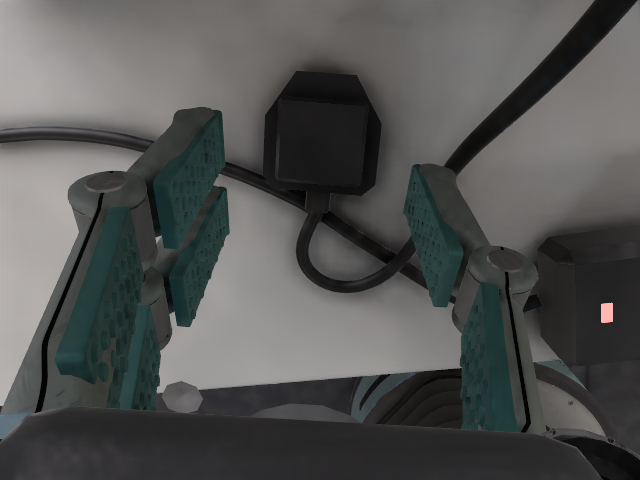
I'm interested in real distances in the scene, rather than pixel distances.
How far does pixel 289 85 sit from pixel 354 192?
0.05 m

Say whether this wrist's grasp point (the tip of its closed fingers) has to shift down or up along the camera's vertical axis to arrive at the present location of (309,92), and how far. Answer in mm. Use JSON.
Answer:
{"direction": "up", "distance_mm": 50}

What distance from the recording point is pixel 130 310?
0.258ft

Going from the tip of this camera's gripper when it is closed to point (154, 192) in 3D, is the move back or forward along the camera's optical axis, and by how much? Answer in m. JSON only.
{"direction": "back", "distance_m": 0.037}

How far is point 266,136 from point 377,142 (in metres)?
0.05

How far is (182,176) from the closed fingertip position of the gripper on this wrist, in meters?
0.04

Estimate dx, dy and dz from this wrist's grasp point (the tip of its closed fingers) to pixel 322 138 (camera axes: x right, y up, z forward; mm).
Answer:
(2, 31, 45)

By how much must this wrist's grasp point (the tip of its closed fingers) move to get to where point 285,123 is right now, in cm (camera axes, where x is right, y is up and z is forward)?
(-1.2, 3.7, 4.4)

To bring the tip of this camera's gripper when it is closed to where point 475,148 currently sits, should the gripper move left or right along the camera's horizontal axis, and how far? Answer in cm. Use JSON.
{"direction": "right", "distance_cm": 4.7}

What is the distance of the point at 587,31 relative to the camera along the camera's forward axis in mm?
83

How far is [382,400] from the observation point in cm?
80.9

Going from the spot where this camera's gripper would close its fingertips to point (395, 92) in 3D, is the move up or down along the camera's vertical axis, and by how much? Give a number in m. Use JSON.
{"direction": "up", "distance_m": 0.055}

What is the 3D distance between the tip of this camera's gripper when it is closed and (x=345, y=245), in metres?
0.08

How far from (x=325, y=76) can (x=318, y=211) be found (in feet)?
0.18

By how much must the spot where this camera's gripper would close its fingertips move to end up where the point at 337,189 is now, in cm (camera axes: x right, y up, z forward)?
(0.9, 1.2, 5.6)

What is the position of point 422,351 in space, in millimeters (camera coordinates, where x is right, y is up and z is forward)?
(53, -57, 227)

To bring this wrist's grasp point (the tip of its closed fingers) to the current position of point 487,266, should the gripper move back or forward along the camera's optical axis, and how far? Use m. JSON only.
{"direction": "back", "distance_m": 0.035}

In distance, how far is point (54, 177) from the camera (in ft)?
0.70

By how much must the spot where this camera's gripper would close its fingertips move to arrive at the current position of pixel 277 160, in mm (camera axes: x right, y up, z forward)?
(-16, 23, 49)

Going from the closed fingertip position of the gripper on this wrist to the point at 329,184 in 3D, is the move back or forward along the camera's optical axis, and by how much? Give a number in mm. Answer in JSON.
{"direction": "forward", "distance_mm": 51}
